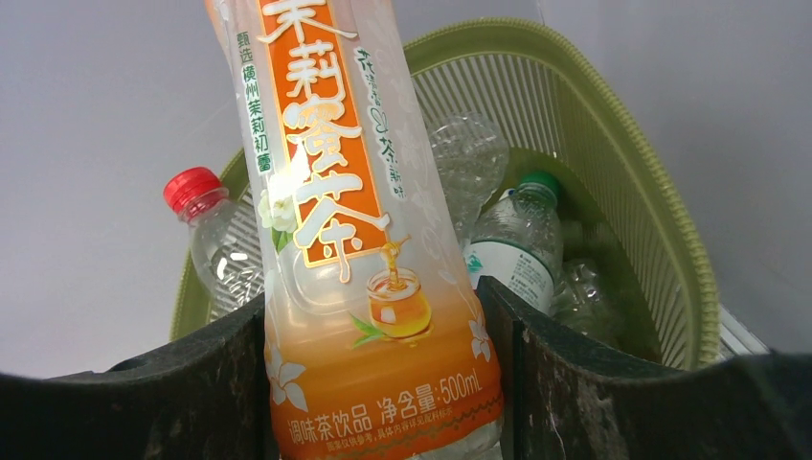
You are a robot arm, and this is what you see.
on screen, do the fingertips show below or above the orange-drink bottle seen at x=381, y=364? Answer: above
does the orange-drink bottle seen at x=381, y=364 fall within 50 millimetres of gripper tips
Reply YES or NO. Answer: NO
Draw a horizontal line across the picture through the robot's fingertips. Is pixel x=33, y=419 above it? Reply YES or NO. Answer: NO
